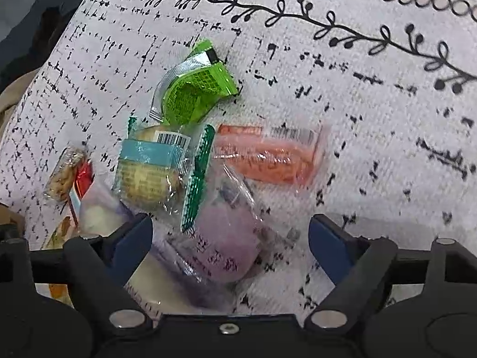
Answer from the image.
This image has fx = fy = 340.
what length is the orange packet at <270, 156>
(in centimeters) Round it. 5 centimeters
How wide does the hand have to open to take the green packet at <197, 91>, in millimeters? 34 millimeters
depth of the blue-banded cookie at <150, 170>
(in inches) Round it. 7 inches
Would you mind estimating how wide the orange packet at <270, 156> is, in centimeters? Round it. 3 centimeters
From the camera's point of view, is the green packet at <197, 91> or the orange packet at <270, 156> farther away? The green packet
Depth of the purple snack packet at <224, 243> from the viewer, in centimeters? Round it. 15 centimeters
